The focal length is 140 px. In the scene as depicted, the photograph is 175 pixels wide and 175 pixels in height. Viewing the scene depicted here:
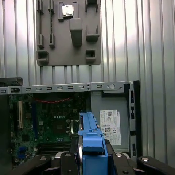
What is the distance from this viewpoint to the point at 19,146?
0.440 metres

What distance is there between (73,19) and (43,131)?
1.085ft

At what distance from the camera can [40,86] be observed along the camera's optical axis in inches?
11.57

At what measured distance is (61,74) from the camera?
468 mm

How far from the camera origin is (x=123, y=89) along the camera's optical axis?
302 mm

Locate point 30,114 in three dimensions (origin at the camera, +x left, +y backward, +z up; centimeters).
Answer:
(17.9, -43.8, -8.4)

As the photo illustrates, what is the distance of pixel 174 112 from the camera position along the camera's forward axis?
0.481m

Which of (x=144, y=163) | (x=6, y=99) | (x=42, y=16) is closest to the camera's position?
(x=144, y=163)

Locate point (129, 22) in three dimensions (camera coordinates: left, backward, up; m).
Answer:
(-0.138, -0.481, 0.214)

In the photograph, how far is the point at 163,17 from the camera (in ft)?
1.595

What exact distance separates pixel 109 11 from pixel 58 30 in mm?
180

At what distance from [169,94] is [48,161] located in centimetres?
48.2

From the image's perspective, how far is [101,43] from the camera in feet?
1.562

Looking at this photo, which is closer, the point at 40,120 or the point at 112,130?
the point at 112,130

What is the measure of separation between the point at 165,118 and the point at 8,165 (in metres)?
0.517

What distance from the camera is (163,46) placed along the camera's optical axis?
0.485 meters

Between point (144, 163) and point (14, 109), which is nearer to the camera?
point (144, 163)

